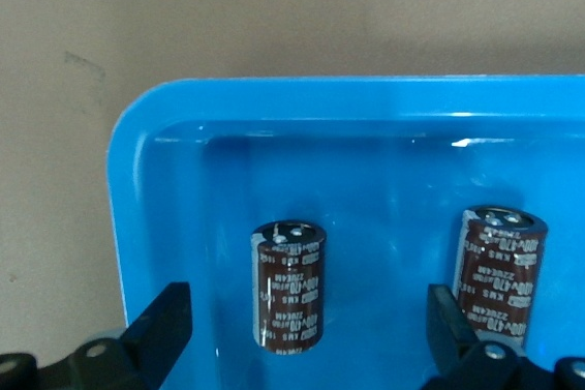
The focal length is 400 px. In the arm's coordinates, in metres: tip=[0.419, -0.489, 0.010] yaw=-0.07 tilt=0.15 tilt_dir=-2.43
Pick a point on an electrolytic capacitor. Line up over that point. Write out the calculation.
Electrolytic capacitor: pixel (288, 287)
Spot straight below the gripper: (308, 307)
Error right in the image ≈ -0.005 m
Error up in the image ≈ 0.016 m
Image right, in the arm's axes = (cos(yaw), sin(yaw)) = (cos(-0.07), sin(-0.07)) = (0.998, -0.070)
Image up, in the arm's axes = (-sin(yaw), cos(yaw)) = (0.070, 0.998)
Move = error right * image right + error up * image up = -0.005 * (0.998, -0.070) + 0.016 * (0.070, 0.998) = (-0.004, 0.016) m
Goal = tip + move = (0.419, -0.489) + (-0.004, 0.016) = (0.415, -0.473) m
Length of the move = sqrt((-0.004)^2 + 0.016^2) = 0.016 m
Already lined up (within 0.02 m)? 0.016 < 0.02, so yes
